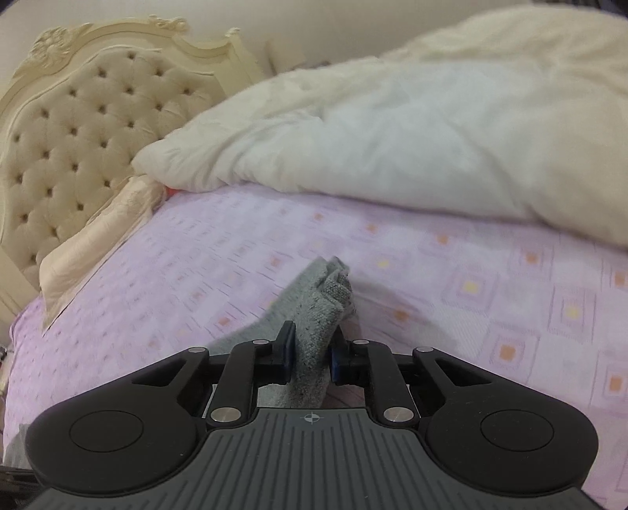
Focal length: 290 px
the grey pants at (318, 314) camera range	12.8 centimetres
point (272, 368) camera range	8.8 centimetres
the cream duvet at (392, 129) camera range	29.8 centimetres
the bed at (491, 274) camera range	19.9 centimetres
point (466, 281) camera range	20.7 centimetres
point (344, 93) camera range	52.8 centimetres
